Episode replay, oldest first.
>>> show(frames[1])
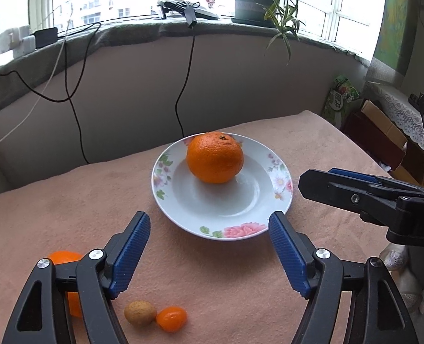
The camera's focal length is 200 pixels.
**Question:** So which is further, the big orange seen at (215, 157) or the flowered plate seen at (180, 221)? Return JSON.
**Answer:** {"result": "big orange"}

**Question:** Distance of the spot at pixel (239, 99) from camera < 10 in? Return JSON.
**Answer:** {"result": false}

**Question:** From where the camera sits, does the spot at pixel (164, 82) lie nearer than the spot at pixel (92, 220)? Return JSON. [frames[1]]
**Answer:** {"result": false}

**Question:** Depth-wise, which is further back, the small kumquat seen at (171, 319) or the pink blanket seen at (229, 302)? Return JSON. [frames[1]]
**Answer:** {"result": "pink blanket"}

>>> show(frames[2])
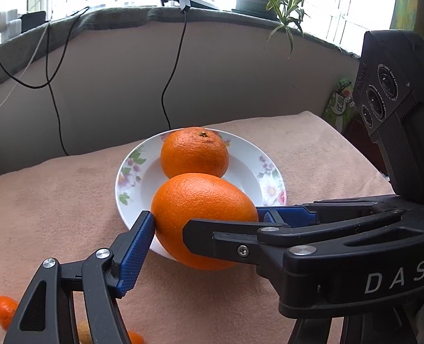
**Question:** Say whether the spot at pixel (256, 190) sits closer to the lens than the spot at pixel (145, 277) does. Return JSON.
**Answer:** {"result": false}

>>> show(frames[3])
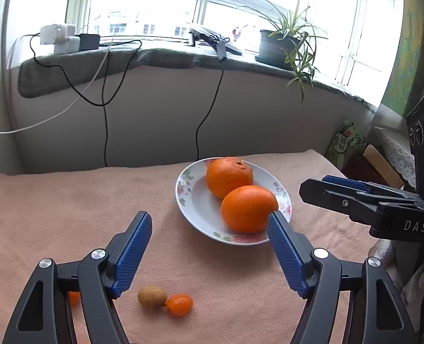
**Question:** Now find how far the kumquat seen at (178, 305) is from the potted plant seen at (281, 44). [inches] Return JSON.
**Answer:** {"result_in": 26.5}

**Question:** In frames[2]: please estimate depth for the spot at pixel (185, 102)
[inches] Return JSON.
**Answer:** {"result_in": 16.9}

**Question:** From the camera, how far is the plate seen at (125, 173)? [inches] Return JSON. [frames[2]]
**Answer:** {"result_in": 7.9}

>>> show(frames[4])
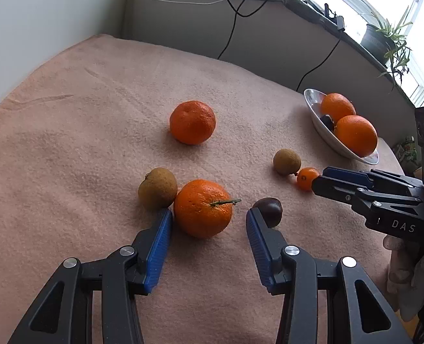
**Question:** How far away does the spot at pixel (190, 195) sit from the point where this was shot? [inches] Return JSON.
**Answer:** {"result_in": 4.5}

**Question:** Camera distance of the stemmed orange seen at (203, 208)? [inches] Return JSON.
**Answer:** {"result_in": 4.4}

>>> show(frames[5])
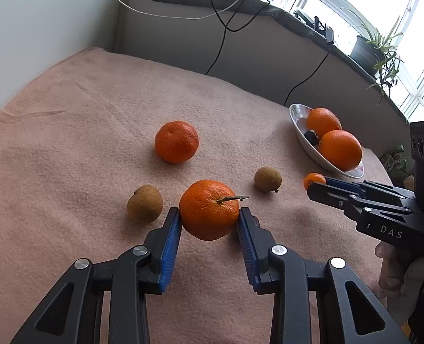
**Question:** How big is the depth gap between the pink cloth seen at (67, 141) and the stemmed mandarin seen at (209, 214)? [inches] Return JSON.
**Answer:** {"result_in": 2.0}

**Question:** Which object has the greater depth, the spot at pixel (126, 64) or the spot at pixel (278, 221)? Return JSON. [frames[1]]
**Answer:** {"result": "spot at pixel (126, 64)"}

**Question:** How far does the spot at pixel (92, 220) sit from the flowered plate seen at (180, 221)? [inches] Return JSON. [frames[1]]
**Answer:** {"result_in": 4.8}

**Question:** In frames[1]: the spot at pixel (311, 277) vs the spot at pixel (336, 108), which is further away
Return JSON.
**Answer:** {"result": "spot at pixel (336, 108)"}

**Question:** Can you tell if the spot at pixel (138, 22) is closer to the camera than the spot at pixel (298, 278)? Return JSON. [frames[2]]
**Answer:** {"result": false}

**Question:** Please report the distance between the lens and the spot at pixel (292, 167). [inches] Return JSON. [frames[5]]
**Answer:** {"result_in": 10.2}

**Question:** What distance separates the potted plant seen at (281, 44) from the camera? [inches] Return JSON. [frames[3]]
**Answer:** {"result_in": 19.6}

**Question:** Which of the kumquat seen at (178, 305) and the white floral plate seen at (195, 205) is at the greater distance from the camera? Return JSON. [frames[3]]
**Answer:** {"result": "white floral plate"}

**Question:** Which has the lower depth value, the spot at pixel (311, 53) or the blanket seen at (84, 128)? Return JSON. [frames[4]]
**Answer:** {"result": "blanket seen at (84, 128)"}

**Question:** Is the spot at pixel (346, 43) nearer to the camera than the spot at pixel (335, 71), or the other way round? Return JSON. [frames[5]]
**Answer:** {"result": "spot at pixel (335, 71)"}

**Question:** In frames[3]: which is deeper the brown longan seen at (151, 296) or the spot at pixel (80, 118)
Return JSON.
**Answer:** {"result": "spot at pixel (80, 118)"}

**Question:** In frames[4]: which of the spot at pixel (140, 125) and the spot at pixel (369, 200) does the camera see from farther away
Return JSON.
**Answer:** {"result": "spot at pixel (140, 125)"}

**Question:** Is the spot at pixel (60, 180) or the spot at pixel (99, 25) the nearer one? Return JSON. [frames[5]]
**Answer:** {"result": "spot at pixel (60, 180)"}

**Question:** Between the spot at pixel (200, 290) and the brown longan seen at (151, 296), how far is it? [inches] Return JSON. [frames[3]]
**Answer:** {"result_in": 2.4}

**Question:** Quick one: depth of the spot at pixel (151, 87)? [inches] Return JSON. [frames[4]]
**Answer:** {"result_in": 8.5}

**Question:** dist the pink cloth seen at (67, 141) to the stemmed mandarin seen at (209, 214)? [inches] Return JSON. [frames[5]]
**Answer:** {"result_in": 6.2}

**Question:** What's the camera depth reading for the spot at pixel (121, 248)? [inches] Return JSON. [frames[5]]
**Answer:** {"result_in": 4.7}

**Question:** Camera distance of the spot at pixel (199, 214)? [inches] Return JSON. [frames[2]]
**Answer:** {"result_in": 4.3}

